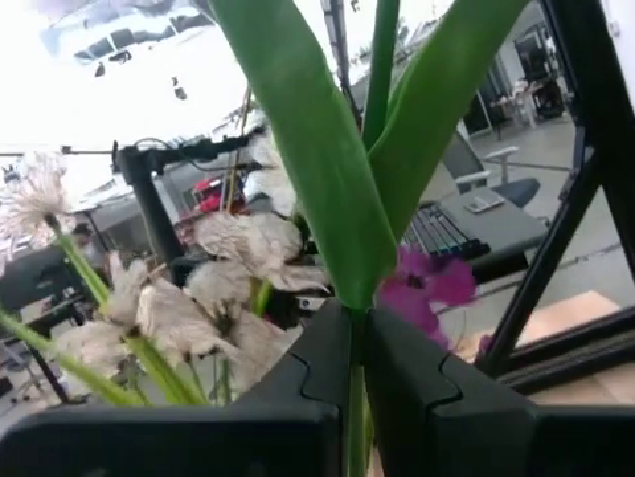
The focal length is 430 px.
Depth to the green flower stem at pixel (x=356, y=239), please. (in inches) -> ~3.9 in
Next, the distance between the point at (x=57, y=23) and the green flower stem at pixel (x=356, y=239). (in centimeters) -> ~353.0 cm
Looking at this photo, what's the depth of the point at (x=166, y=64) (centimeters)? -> ~341.0 cm
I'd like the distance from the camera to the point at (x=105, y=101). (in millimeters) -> ~3341 mm
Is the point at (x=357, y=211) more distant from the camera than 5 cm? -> yep
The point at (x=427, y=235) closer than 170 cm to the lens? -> yep
